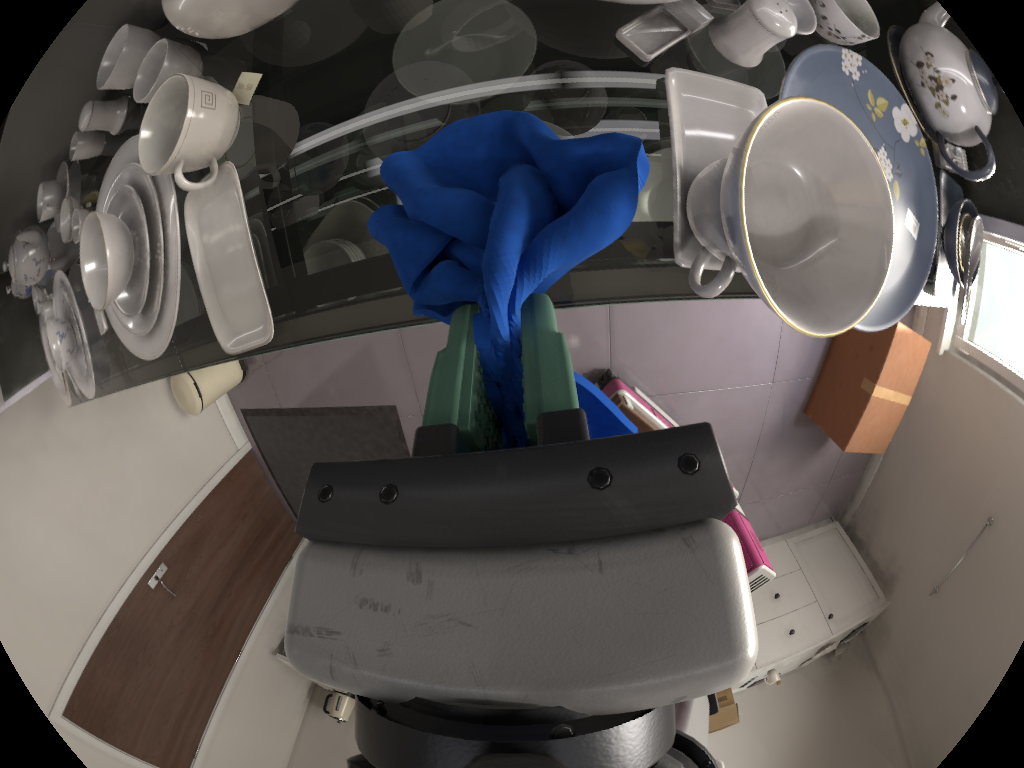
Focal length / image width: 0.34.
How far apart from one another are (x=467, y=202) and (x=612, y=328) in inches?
47.36

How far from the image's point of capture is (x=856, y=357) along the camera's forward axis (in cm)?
97.7

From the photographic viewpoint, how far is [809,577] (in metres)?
1.35

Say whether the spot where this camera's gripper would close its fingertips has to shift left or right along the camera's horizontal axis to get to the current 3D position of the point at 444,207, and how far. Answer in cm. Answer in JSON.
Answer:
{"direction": "left", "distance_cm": 2.2}

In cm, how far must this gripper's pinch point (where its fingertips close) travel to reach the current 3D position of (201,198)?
33.4

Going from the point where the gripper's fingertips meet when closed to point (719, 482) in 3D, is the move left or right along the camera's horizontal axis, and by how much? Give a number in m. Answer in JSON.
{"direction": "right", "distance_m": 0.040}

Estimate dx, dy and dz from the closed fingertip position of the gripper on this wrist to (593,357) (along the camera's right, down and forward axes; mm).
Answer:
(312, -84, 1161)

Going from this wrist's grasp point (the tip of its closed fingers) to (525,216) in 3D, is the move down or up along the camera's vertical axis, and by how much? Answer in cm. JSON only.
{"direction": "up", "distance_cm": 3.3}

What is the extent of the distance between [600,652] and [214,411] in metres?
2.17

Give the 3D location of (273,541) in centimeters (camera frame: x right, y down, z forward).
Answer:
(-154.6, 102.1, 170.2)

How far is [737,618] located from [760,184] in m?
0.19

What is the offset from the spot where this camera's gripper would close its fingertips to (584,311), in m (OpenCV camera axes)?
(0.264, -0.245, 1.085)

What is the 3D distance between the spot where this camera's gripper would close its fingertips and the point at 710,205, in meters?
0.13

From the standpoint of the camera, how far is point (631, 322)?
1218 mm

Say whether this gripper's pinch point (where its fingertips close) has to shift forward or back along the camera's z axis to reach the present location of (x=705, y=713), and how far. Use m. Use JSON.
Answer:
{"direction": "forward", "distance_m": 0.044}

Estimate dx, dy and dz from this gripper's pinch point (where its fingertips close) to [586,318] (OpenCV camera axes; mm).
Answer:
(273, -222, 1096)

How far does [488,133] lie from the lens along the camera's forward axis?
119 millimetres

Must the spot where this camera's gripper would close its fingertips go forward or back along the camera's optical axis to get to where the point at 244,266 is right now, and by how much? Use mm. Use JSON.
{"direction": "forward", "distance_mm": 97}

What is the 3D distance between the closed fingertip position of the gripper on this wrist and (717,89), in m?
0.24

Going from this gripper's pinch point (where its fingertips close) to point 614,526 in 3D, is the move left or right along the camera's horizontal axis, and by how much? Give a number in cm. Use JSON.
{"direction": "right", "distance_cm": 1.9}
